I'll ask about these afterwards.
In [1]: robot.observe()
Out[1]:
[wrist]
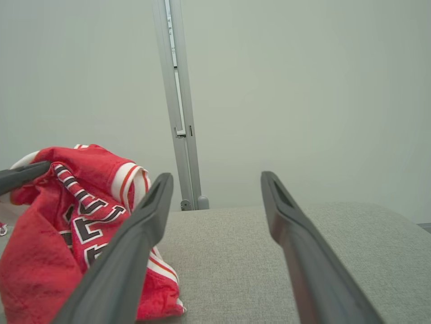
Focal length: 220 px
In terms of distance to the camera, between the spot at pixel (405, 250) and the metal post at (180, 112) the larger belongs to the metal post at (180, 112).
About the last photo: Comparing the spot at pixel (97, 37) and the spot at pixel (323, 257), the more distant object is the spot at pixel (97, 37).
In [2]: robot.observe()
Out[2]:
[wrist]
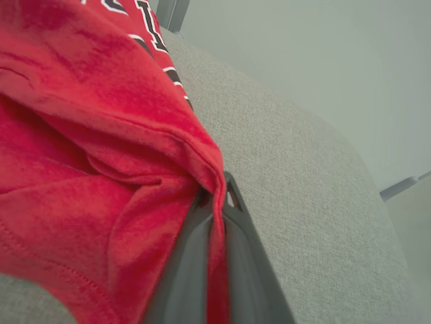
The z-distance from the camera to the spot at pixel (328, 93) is sixty centimetres.
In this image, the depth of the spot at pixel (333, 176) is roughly twenty-eight centimetres.
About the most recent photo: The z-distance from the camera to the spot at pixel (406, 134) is sixty-six centimetres.
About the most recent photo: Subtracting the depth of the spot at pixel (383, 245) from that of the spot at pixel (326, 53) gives twenty-seven centimetres.
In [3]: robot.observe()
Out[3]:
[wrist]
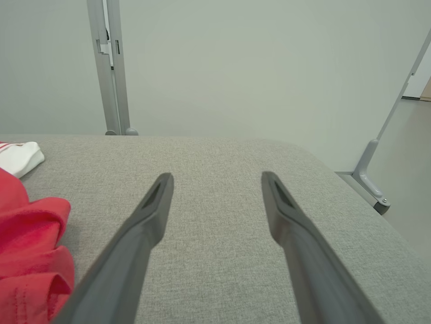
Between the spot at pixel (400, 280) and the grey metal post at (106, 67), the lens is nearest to the spot at pixel (400, 280).
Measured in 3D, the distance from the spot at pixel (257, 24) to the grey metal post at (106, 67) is forty-one centimetres.
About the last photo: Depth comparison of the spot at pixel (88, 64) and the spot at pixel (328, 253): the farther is the spot at pixel (88, 64).
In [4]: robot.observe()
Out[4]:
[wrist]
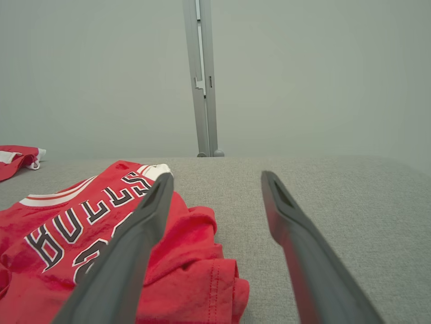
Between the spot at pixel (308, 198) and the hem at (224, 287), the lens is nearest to the hem at (224, 287).
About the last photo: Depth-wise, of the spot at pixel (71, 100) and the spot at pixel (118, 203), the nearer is the spot at pixel (118, 203).
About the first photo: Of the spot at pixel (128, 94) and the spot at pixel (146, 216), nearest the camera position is the spot at pixel (146, 216).
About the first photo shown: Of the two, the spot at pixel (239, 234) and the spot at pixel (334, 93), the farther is the spot at pixel (334, 93).
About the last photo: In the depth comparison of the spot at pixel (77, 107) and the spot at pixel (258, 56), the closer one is the spot at pixel (258, 56).
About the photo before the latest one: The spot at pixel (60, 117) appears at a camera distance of fifty-nine centimetres.
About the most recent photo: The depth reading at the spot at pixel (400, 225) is twenty-nine centimetres.
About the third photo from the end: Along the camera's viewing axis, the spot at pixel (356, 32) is forty-eight centimetres out.
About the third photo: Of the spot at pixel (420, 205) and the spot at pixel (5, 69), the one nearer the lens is the spot at pixel (5, 69).
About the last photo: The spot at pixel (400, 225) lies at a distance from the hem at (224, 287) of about twenty-six centimetres.
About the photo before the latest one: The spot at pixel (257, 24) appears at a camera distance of fifty-six centimetres.
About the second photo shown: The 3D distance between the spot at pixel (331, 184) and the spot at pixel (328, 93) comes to forty-three centimetres.
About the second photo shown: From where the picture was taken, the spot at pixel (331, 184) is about twenty-seven centimetres away.
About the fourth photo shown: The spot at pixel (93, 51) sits sixty-two centimetres from the camera.
